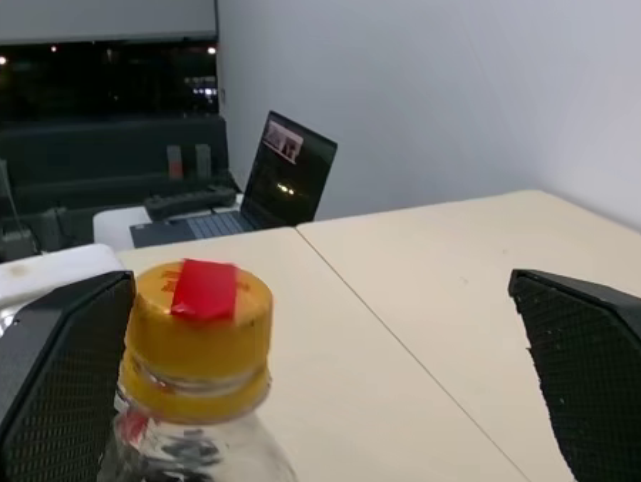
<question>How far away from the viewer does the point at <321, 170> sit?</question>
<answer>Around 33.1 inches.</answer>
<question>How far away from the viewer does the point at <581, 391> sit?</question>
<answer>Around 3.4 inches.</answer>
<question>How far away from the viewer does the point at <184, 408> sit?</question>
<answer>Around 4.0 inches.</answer>
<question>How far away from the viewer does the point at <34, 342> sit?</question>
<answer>Around 2.6 inches.</answer>
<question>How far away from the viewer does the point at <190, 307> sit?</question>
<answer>Around 3.7 inches.</answer>
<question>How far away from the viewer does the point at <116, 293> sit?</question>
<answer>Around 3.4 inches.</answer>
